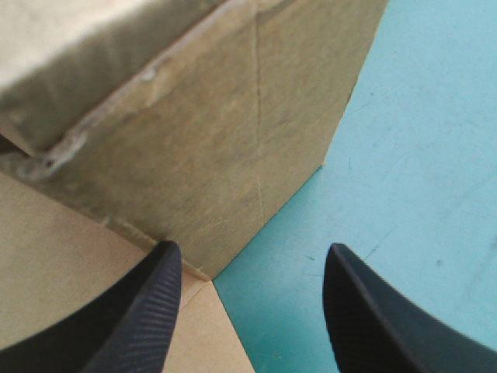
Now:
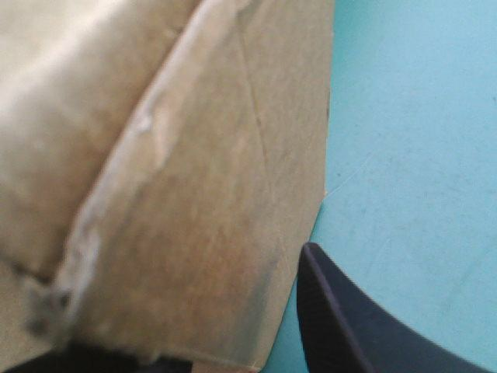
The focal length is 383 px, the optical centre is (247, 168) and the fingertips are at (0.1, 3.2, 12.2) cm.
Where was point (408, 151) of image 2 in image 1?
[439, 84]
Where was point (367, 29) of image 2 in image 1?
out of view
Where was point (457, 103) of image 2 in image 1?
[492, 49]
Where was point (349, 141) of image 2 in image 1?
[386, 65]
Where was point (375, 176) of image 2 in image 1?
[404, 100]
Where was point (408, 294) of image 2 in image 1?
[415, 202]
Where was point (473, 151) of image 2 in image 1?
[496, 93]
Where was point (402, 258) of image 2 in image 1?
[415, 172]
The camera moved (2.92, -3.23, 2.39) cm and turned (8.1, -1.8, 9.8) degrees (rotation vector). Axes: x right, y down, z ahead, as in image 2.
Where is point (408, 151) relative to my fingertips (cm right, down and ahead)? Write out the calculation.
Match in image 1: (439, 84)
Lens distortion: small
Corrected for the turn = (439, 84) rotated by (-8.1, 1.8, -9.8) degrees = (436, 106)
Shift in y = 106 - 151 = -45 px
Pixels from centre = 106 - 168 = -62 px
Depth = (focal length × move down - pixels from centre × move ahead) / shift = (383 × (-3.23) - (-62) × 2.39) / (-45) = (-1237.09 - (-148.18)) / (-45) = -1088.91 / (-45) = 24.2 cm
Right of the camera = (x - centre x) × depth / focal length = (408 - 247) × 24.2 / 383 = 10.2 cm
Down from the camera = (y - centre y) × depth / focal length = (151 - 168) × 24.2 / 383 = -1.1 cm
From the fingertips = (right, down, depth) - fingertips = (10.2, -1.1, 24.2) - (0.1, 3.2, 12.2) = (10.1, -4.3, 12.0) cm
If I closed now, would that point be between the fingertips? no
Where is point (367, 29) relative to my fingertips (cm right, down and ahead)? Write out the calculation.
Match in image 1: out of view, so can't triangulate
Depth ≈ 30.1 cm
Right of the camera ≈ 9.3 cm
Down from the camera ≈ -10.8 cm
From the fingertips = (right, down, depth) - fingertips = (9.3, -10.8, 30.1) - (0.1, 3.2, 12.2) = (9.2, -14.0, 17.9) cm
If I closed now, would that point be between the fingertips? no
